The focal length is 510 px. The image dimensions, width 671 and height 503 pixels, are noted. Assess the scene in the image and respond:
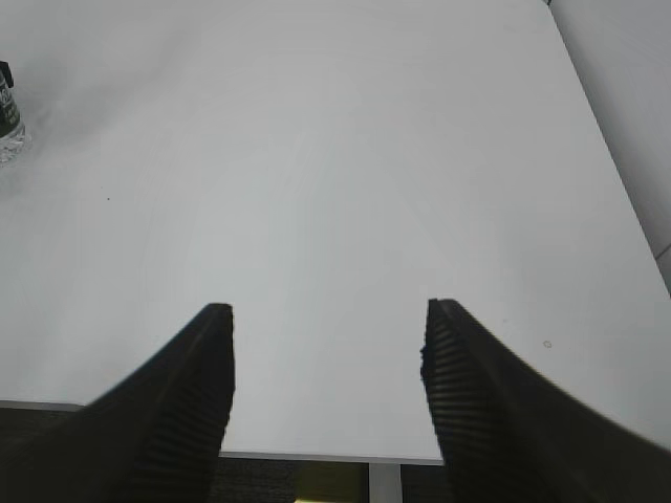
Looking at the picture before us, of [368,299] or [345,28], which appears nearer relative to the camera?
[368,299]

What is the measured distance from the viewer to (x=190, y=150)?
0.454m

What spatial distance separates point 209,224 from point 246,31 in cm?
25.8

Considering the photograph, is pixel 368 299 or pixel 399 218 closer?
pixel 368 299

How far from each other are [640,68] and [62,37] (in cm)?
58.6

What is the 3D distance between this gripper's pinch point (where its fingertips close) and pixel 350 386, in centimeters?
24.5

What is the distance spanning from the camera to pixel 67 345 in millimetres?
343

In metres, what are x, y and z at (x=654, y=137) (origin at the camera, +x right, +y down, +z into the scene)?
(0.311, -0.093, 0.509)

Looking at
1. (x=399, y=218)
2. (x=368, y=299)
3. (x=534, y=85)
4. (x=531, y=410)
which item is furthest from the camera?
(x=534, y=85)

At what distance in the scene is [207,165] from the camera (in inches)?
17.62

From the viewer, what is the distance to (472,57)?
58.8cm

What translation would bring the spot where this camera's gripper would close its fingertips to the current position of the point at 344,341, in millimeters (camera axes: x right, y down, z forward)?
(6, 53, 249)

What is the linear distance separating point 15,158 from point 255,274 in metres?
0.224

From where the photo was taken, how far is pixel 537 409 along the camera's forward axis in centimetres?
7.5

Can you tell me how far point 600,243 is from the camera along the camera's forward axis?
45.3cm

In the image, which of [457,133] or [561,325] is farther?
[457,133]

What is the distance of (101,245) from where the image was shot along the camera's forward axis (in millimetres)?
389

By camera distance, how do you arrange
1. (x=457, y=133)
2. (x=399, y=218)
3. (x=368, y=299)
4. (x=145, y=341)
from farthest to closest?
(x=457, y=133) → (x=399, y=218) → (x=368, y=299) → (x=145, y=341)

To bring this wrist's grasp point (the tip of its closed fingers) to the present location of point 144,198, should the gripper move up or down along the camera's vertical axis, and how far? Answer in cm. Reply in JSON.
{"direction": "up", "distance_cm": 5.3}

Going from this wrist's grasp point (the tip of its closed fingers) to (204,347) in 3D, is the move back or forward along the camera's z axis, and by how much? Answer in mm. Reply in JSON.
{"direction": "back", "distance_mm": 25}

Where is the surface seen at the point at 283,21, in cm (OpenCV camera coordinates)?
(-6.1, -23.7, 58.0)

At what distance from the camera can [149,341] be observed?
352 millimetres

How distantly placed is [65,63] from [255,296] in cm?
31.2

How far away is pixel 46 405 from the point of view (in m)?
0.322

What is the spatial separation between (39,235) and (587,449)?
0.411 meters

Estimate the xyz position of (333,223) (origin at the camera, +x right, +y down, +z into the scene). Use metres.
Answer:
(-0.003, -0.007, 0.429)

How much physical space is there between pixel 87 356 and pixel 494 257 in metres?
0.314
